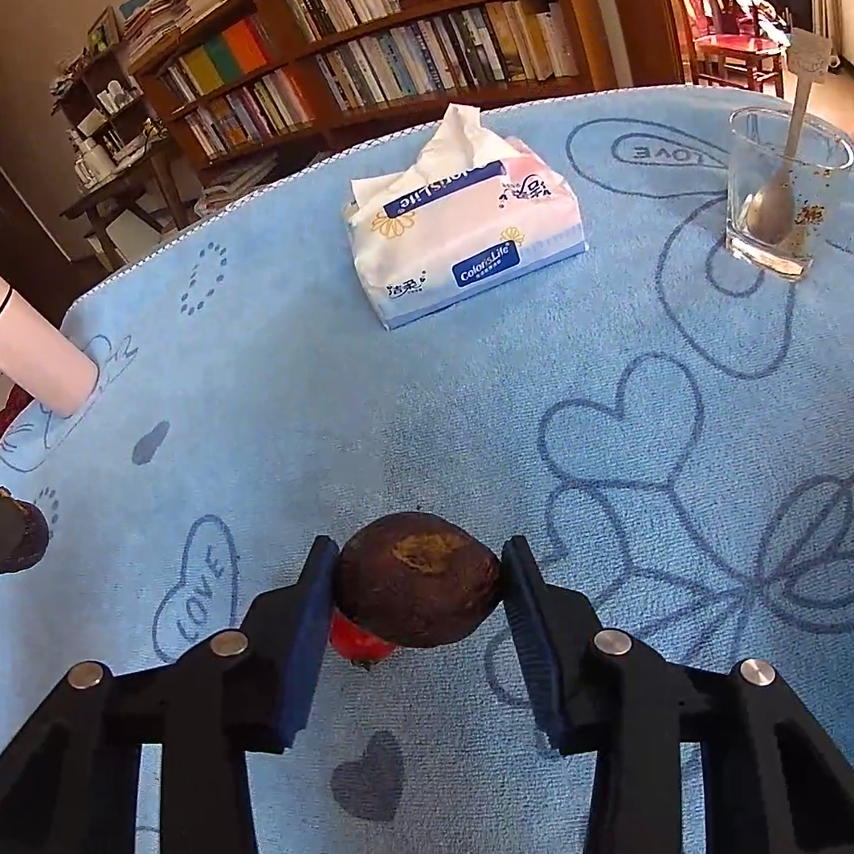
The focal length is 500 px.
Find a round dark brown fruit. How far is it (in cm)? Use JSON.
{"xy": [414, 580], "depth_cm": 10.5}
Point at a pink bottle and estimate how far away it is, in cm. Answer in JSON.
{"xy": [18, 341], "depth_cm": 31.6}
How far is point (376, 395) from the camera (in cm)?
25.1
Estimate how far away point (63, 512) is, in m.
0.290
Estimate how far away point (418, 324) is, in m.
0.269
